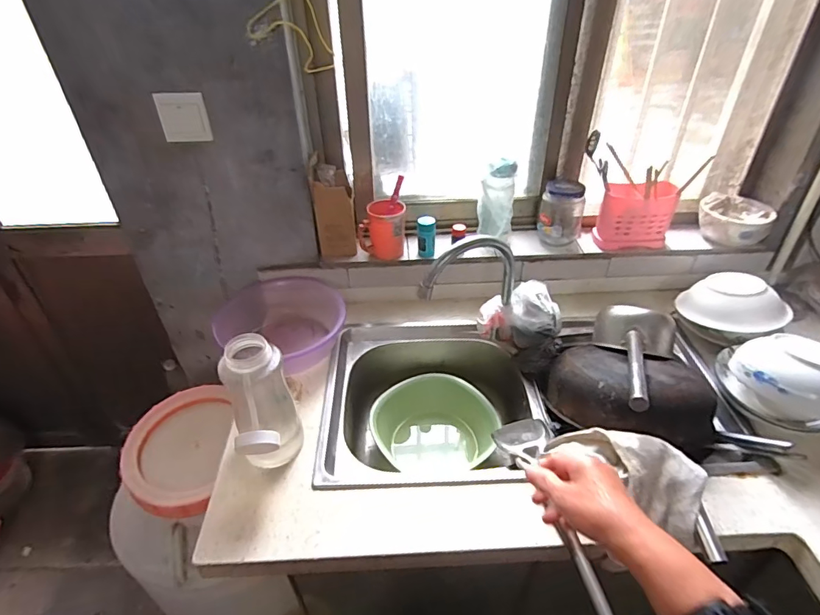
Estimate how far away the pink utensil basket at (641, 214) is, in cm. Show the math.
Edges: (597, 215), (673, 215)
Physical size ≈ 17.1 cm
Size in the image = 673 - 597 = 76 px
Focal length ≈ 480 px
Distance = focal length × physical size / size in the image = 480 × 17.1 / 76 = 108.0 cm
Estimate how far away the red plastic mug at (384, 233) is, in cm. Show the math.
Edges: (383, 198), (383, 260)
Physical size ≈ 13.7 cm
Size in the image = 260 - 198 = 62 px
Distance = focal length × physical size / size in the image = 480 × 13.7 / 62 = 106.1 cm
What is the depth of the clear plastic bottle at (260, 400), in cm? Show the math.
Edges: (245, 333), (275, 468)
Physical size ≈ 21.5 cm
Size in the image = √((275 - 245)² + (468 - 333)²) = 138 px
Distance = focal length × physical size / size in the image = 480 × 21.5 / 138 = 74.8 cm
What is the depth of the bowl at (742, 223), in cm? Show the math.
Edges: (698, 216), (777, 216)
Physical size ≈ 18.2 cm
Size in the image = 777 - 698 = 79 px
Distance = focal length × physical size / size in the image = 480 × 18.2 / 79 = 110.6 cm
